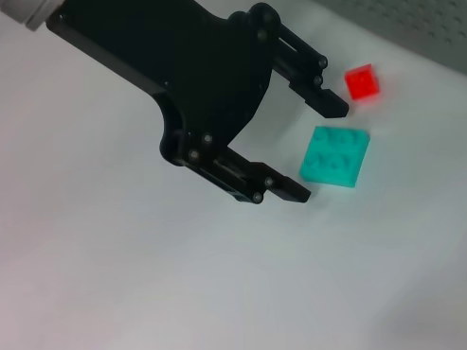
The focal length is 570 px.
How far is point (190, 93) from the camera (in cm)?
23.3
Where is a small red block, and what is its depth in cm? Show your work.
Pixel: (362, 81)
Edge pixels: (357, 68), (367, 97)
Span in pixels = √((367 - 357)² + (97 - 68)²) = 31 px
Physical span ≈ 1.8 cm
Distance from the camera = focal length × physical span / span in pixels = 570 × 1.8 / 31 = 33.1 cm
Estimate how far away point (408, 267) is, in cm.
27.5
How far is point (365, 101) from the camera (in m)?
0.33
